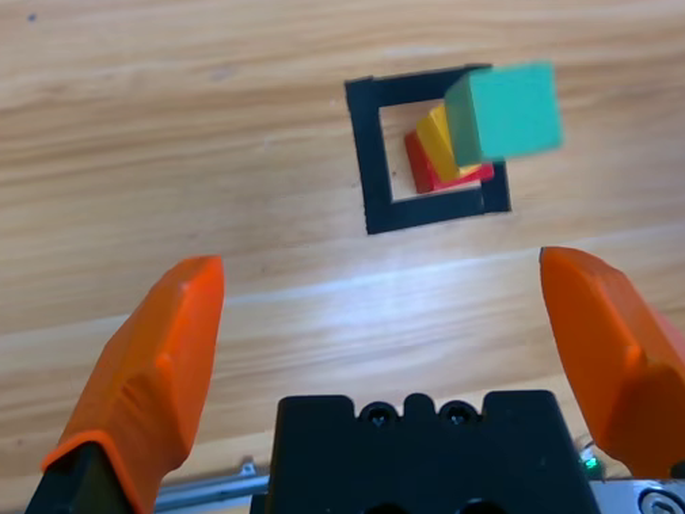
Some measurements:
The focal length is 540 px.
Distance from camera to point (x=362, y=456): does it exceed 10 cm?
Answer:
no
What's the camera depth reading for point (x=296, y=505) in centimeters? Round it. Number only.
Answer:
7
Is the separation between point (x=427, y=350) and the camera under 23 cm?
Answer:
no
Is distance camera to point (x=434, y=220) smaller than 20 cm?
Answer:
no
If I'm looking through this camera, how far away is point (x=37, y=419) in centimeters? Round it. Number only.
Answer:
34
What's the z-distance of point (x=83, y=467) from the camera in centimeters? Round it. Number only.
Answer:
8
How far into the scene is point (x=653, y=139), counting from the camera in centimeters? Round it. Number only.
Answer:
37
